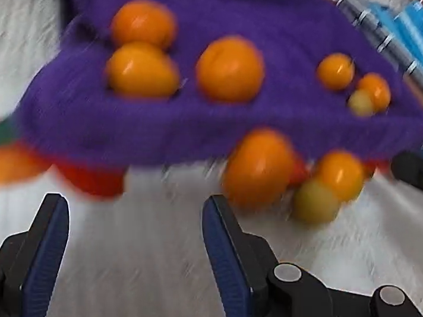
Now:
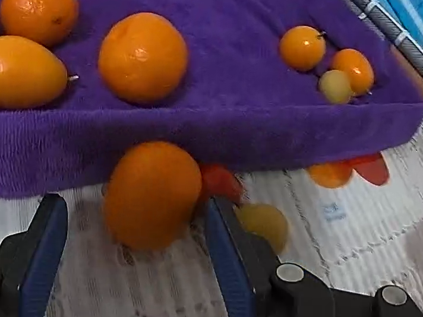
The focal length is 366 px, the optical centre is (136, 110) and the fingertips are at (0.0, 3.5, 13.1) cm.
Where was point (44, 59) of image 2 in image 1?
[165, 65]
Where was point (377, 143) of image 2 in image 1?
[394, 148]
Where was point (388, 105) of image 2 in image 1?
[402, 120]
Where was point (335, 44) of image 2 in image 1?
[361, 70]
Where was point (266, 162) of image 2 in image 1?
[315, 156]
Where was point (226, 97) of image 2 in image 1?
[282, 106]
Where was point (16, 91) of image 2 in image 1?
[145, 88]
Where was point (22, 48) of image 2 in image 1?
[148, 56]
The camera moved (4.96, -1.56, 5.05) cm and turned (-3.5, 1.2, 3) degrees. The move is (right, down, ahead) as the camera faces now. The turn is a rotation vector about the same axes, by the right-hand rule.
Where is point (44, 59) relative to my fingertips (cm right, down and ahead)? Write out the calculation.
In image 1: (165, 65)
Lens distortion: small
Without the rotation = (165, 65) rotated by (3.5, -1.2, -3) degrees = (155, 41)
Shift in x = 155 − 44 = 111 px
Pixels from centre = 155 − 136 = 19 px
Depth = (focal length × move right − pixels from centre × move ahead) / shift = (366 × 4.96 − 19 × 5.05) / 111 = (1815.36 − 95.95) / 111 = 1719.41 / 111 = 15.5 cm
Right of the camera = (x − centre x) × depth / focal length = (44 − 136) × 15.5 / 366 = -3.9 cm
Down from the camera = (y − centre y) × depth / focal length = (59 − 110) × 15.5 / 366 = -2.2 cm
Offset = (right, down, depth) − fingertips = (-3.9, -2.2, 15.5) − (0.0, 3.5, 13.1) = (-3.9, -5.7, 2.4) cm
Would the fingertips close on that exact spot? no
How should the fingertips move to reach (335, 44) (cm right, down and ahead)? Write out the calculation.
In image 1: (361, 70)
Lens distortion: too large to triangulate
Depth ≈ 28.4 cm
Right of the camera ≈ 17.6 cm
Down from the camera ≈ -5.8 cm
Offset = (right, down, depth) − fingertips = (17.6, -5.8, 28.4) − (0.0, 3.5, 13.1) = (17.6, -9.3, 15.3) cm
Would the fingertips close on that exact spot? no
